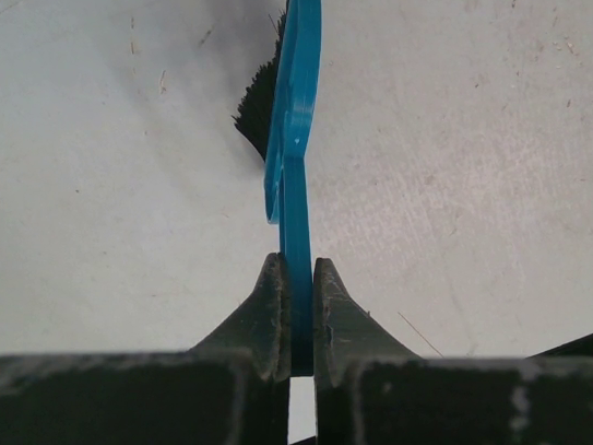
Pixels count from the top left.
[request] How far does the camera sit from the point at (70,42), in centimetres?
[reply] 22.1 centimetres from the camera.
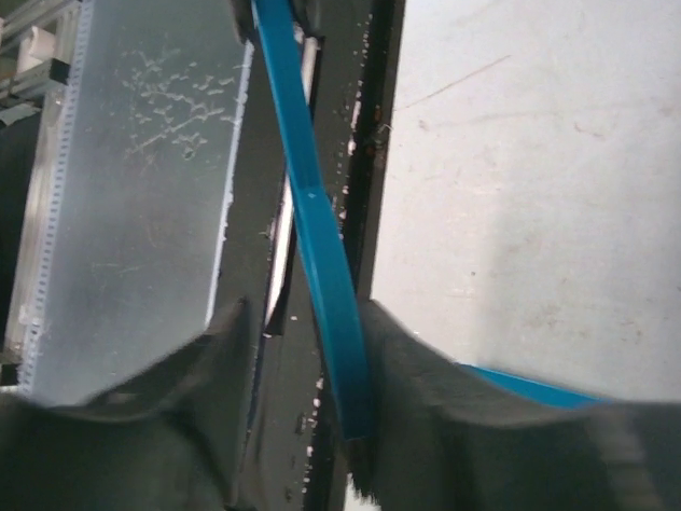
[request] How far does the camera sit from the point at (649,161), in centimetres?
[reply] 22.8 centimetres from the camera.
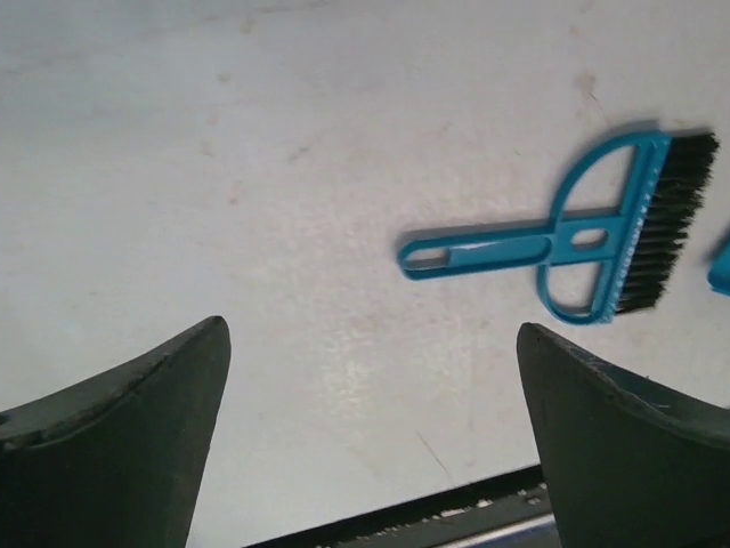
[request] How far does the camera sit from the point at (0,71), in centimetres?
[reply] 16.0 centimetres from the camera.
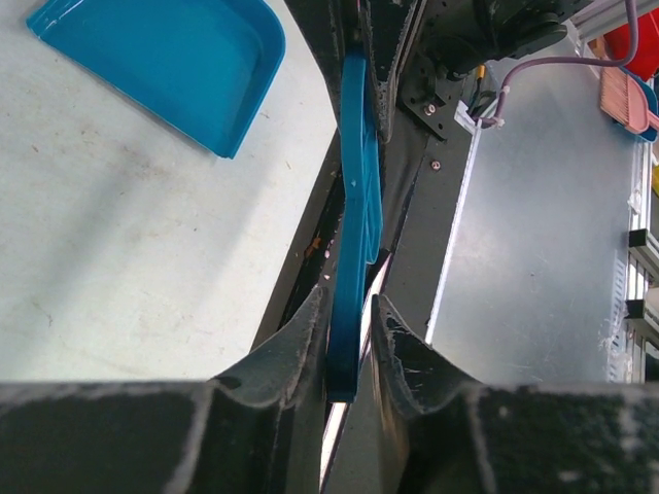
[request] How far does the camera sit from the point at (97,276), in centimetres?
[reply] 25.3 centimetres from the camera.
